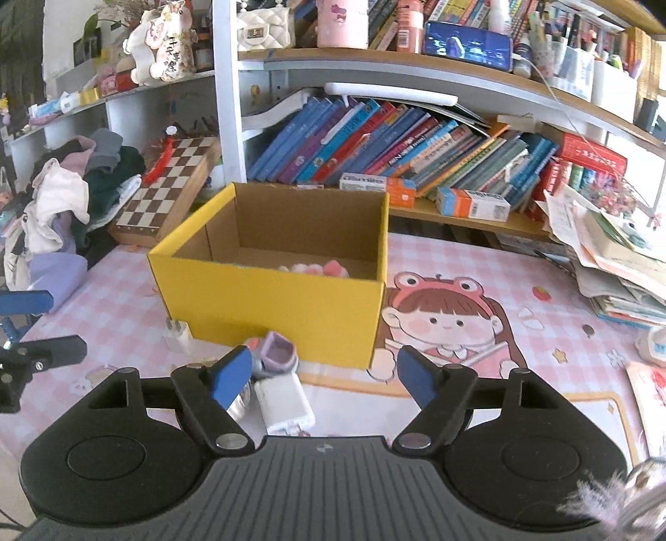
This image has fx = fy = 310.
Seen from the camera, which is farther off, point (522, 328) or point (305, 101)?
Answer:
point (305, 101)
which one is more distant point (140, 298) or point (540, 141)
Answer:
It would be point (540, 141).
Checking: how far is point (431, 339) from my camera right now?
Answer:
The camera is 0.357 m from point (431, 339).
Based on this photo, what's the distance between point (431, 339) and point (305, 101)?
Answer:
That's roughly 0.489 m.
